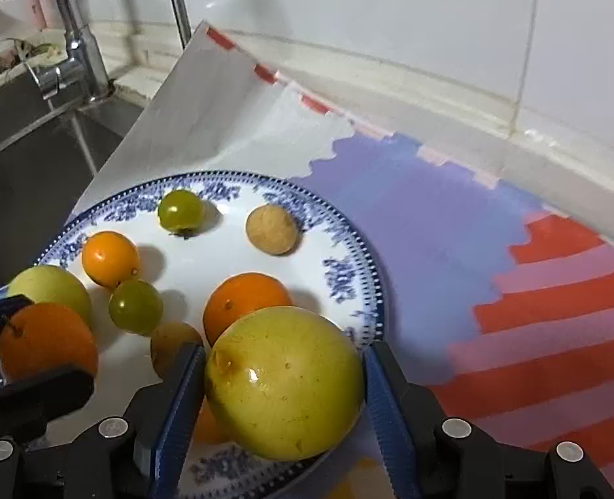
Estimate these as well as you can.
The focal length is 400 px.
[request] Tell me the distance from the camera to the point at (568, 180). In centimeters, please. Just the number.
[reply] 21.7
[request] Give the depth of the colourful patterned cloth seen at (573, 314) relative to the camera. In centimeters, please. Just the number.
[reply] 18.9
[request] Range to the large yellow-green fruit seen at (284, 384), in centimeters? Just the number.
[reply] 10.1
[request] How far would I have to move to get from the large yellow-green fruit seen at (284, 384) to the colourful patterned cloth seen at (573, 314) in a straight line, in centimeters? Just the number.
[reply] 17.8
[request] From this vantage point, how far off is the point at (590, 140), in centimeters? Just the number.
[reply] 20.2
[request] Looking at this photo, would you say the point at (310, 488) is nearer to the camera than the point at (528, 471)?
[reply] nope
[request] Checking: how far is the point at (94, 358) from the point at (528, 471), in centimeters? Just the number.
[reply] 14.6
[request] The point at (303, 24) closer than 70cm to the lens?
[reply] yep
